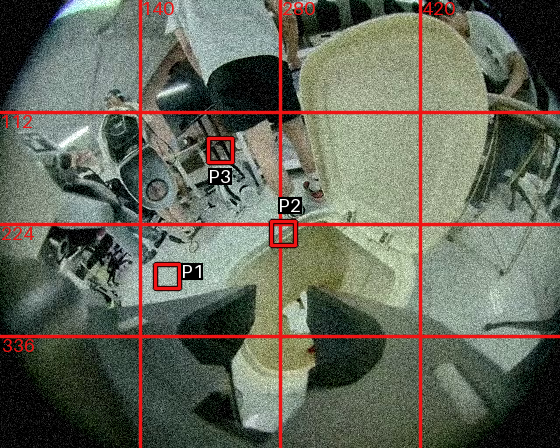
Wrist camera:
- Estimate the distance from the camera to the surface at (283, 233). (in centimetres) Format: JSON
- {"estimate_cm": 24.3}
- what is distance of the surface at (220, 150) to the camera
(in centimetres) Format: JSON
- {"estimate_cm": 190.9}
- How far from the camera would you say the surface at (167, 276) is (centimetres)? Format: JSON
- {"estimate_cm": 87.0}
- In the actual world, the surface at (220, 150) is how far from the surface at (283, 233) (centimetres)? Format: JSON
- {"estimate_cm": 229.7}
